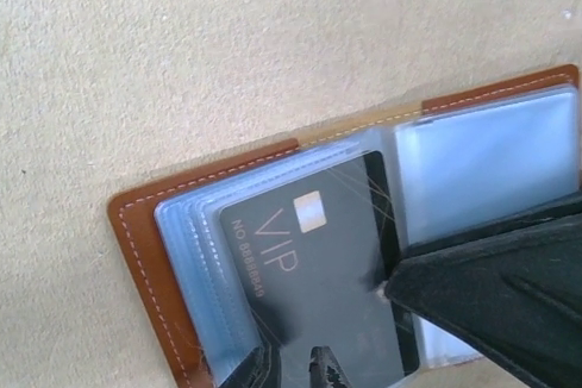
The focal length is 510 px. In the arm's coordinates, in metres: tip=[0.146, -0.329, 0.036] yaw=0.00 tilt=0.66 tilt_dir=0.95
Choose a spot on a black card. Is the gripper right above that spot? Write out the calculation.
Black card: at (311, 233)
Going straight down, the gripper lands at: (277, 339)
Offset right in the picture ~ 0.011 m
Offset up in the picture ~ 0.033 m
Picture right, in the arm's axes = (cos(yaw), sin(yaw)) = (cos(0.00), sin(0.00)) = (1.000, 0.000)
Picture up, in the arm's axes = (-sin(yaw), cos(yaw)) = (0.000, 1.000)
Move = offset right * picture right + offset up * picture up = 0.011 * (1.000, 0.000) + 0.033 * (0.000, 1.000) = (0.011, 0.033) m
Goal = tip + move = (0.146, -0.329) + (0.011, 0.033) = (0.157, -0.296) m
Length of the move = sqrt(0.011**2 + 0.033**2) = 0.035 m
Lined up (within 0.02 m)? 0.035 >= 0.02, so no
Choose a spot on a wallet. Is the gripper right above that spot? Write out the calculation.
Wallet: at (475, 148)
Going straight down, the gripper lands at: (277, 339)
Offset right in the picture ~ 0.069 m
Offset up in the picture ~ 0.058 m
Picture right, in the arm's axes = (cos(yaw), sin(yaw)) = (cos(0.00), sin(0.00)) = (1.000, 0.000)
Picture up, in the arm's axes = (-sin(yaw), cos(yaw)) = (0.000, 1.000)
Move = offset right * picture right + offset up * picture up = 0.069 * (1.000, 0.000) + 0.058 * (0.000, 1.000) = (0.069, 0.058) m
Goal = tip + move = (0.146, -0.329) + (0.069, 0.058) = (0.215, -0.271) m
Length of the move = sqrt(0.069**2 + 0.058**2) = 0.090 m
Lined up (within 0.02 m)? 0.090 >= 0.02, so no
